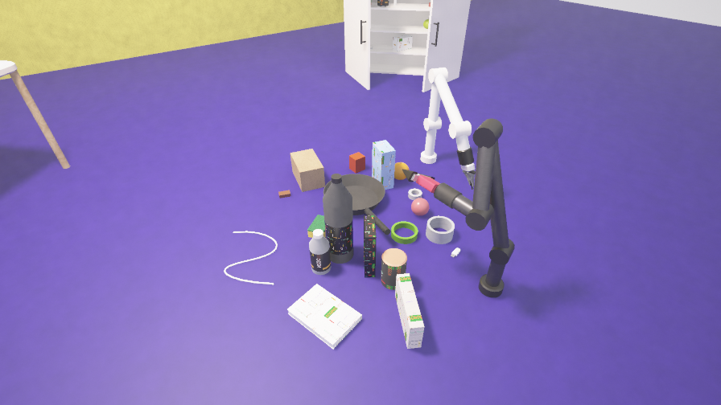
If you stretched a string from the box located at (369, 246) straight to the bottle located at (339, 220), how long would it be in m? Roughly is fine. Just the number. 0.12
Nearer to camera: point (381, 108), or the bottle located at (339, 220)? bottle located at (339, 220)
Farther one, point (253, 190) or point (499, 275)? point (253, 190)
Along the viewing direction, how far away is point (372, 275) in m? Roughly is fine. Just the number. 1.18
